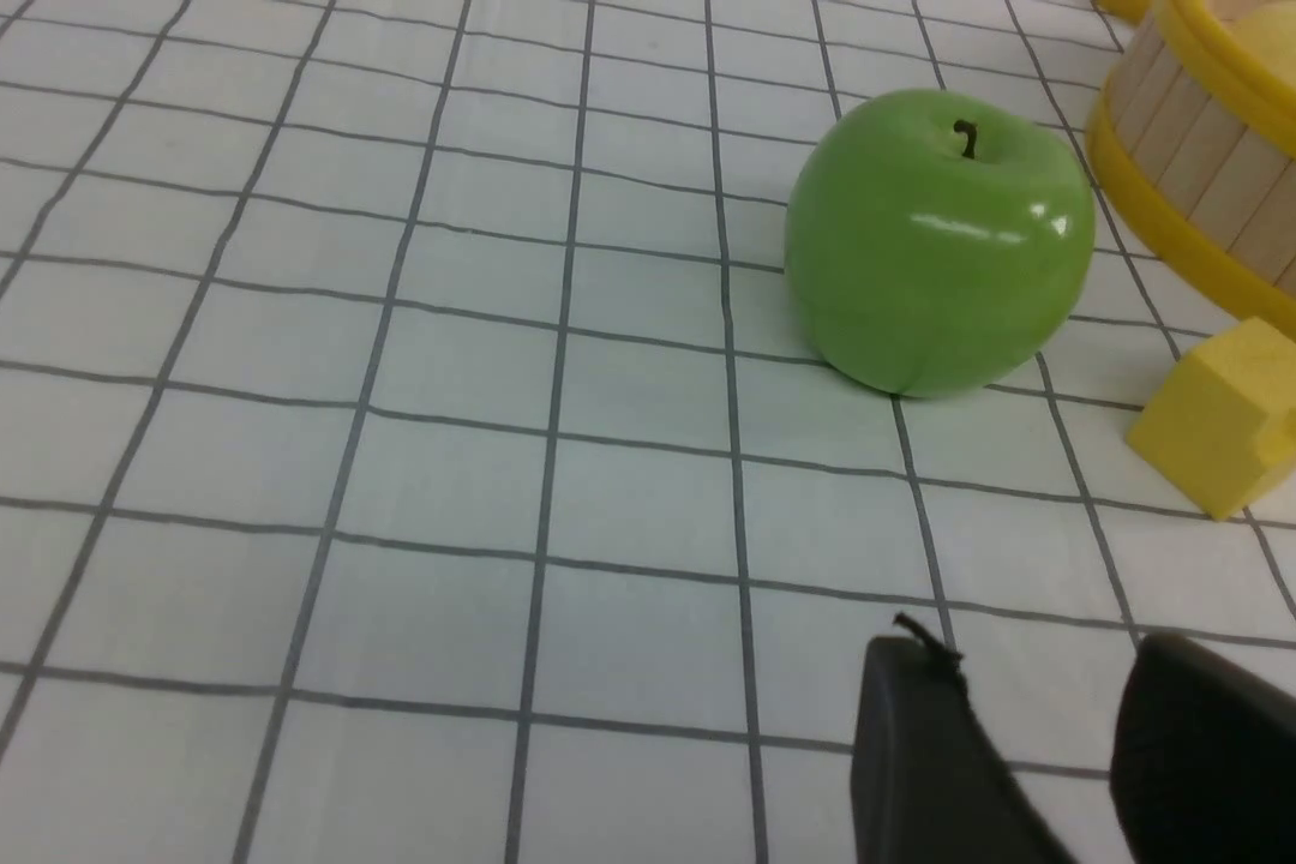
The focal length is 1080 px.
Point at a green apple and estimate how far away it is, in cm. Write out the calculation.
Position in the image: (940, 202)
Edge pixels: (875, 388), (992, 107)
Size in pixels = √((992 - 875)² + (388 - 107)²) = 304 px
Actual size ≈ 7.8 cm
Distance = focal length · actual size / size in pixels = 1080 · 7.8 / 304 = 27.7 cm
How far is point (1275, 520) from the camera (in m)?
0.304
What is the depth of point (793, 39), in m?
0.450
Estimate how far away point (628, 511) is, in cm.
26.6
